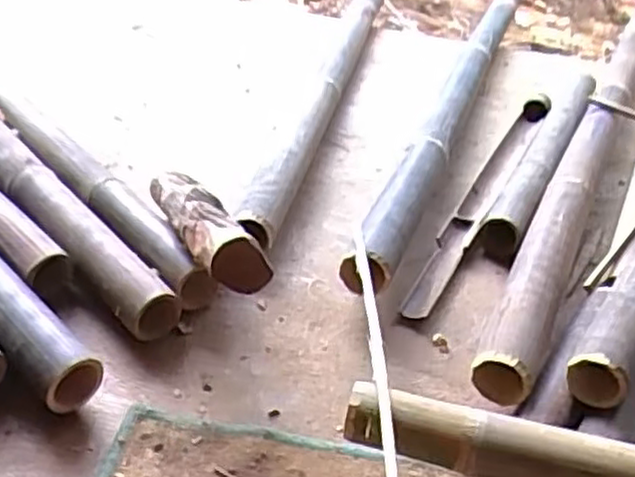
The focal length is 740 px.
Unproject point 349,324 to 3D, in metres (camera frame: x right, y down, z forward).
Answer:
(0.036, 0.097, 0.848)

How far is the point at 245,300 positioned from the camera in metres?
0.862

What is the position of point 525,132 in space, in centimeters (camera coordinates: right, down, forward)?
(35.0, -17.8, 125.4)

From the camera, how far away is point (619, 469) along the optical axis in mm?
610

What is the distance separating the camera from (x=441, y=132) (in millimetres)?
1127

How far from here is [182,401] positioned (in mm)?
747

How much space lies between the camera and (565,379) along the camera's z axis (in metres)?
0.730

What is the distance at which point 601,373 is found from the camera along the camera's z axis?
0.712 m

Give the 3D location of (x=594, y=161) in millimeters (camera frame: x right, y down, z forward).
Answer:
(399, -111, 1078)

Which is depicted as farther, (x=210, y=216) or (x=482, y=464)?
(x=210, y=216)

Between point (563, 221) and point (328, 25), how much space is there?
105.6 cm

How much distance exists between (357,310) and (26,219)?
1.315ft

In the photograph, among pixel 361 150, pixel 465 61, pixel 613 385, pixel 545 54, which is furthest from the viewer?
pixel 545 54

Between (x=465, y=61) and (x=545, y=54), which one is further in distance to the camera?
(x=545, y=54)

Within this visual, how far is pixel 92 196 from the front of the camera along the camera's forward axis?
3.013 feet

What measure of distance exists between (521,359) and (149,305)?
377mm

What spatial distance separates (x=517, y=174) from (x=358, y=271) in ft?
1.303

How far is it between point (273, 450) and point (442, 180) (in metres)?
0.524

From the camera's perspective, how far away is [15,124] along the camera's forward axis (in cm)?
103.5

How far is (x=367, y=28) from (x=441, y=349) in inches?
36.71

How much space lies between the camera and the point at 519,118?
4.233 feet

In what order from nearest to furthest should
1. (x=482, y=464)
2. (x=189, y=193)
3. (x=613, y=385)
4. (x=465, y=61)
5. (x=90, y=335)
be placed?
(x=482, y=464)
(x=613, y=385)
(x=90, y=335)
(x=189, y=193)
(x=465, y=61)

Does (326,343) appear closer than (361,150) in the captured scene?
Yes
